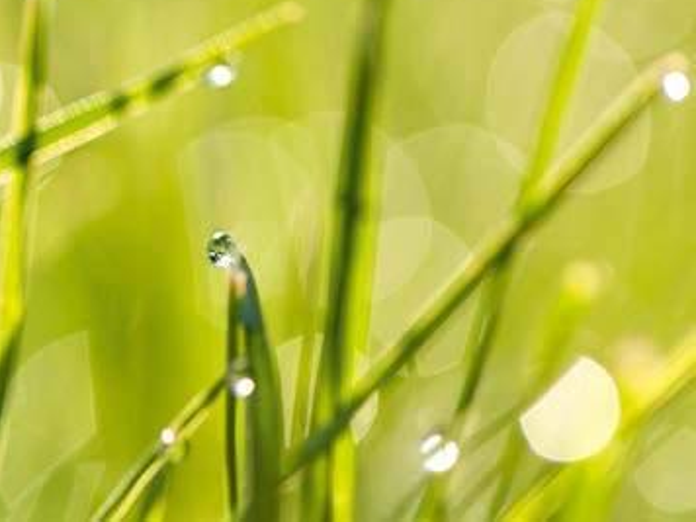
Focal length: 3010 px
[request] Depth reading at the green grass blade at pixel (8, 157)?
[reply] 8.4 inches
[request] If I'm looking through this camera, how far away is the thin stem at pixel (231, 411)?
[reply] 8.0 inches
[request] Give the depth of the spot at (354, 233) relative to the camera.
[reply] 8.4 inches
